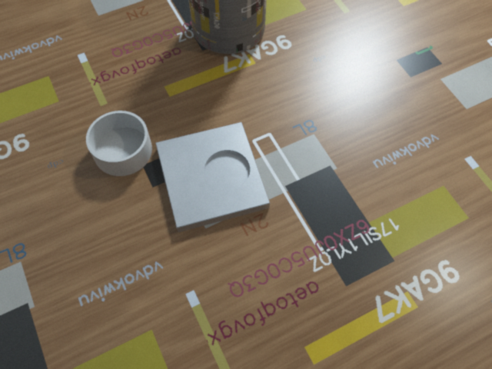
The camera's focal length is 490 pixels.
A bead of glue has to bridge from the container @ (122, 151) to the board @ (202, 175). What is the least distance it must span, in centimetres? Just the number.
0.5
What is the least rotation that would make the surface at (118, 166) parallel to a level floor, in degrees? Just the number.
90
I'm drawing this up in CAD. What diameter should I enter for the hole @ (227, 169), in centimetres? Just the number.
3.9
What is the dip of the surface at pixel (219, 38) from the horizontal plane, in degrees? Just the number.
90
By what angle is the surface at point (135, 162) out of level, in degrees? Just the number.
90
